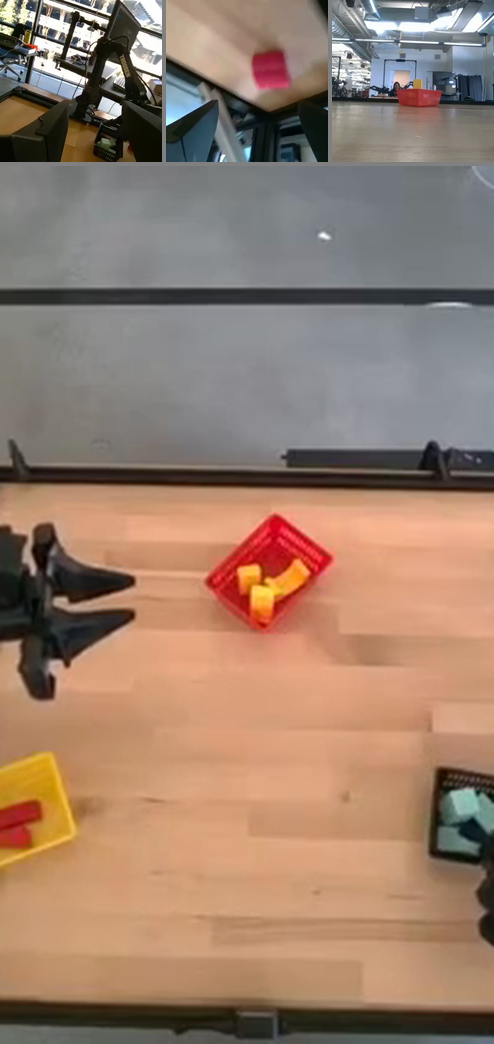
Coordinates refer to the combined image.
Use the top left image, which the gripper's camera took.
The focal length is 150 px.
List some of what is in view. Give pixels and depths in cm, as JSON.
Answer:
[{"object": "black bin", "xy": [106, 145], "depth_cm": 53.5}]

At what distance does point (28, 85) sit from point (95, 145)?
0.55 m

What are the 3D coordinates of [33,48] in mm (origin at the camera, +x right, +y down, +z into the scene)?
(-692, -472, 2136)

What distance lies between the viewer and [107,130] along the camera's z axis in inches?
25.91

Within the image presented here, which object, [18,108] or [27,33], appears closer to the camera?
[18,108]

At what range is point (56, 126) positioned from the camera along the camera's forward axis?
0.07 m

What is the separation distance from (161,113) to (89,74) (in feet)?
2.19

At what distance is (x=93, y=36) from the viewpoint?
302.5 centimetres

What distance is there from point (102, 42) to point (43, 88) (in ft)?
7.58

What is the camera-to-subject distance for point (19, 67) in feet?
11.11

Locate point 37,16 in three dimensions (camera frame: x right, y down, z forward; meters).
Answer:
(-0.973, -1.438, 3.214)

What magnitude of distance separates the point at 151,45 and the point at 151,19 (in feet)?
1.77

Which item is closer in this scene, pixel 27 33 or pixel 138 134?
pixel 138 134

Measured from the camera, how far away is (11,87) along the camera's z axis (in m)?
2.62

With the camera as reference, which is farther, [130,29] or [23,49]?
[23,49]

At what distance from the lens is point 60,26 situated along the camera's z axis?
10.653 feet

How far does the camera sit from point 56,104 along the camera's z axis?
0.78 m

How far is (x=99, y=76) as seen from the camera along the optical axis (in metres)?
0.71
